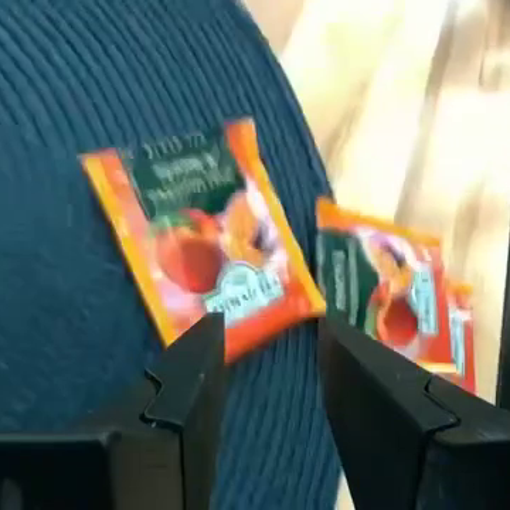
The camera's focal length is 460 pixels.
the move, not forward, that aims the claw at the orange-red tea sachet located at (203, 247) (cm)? 2.2 cm to the left and 0.6 cm up to line up with the orange-red tea sachet located at (203, 247).
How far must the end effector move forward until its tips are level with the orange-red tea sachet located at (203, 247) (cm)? 5.0 cm from the fingertips.
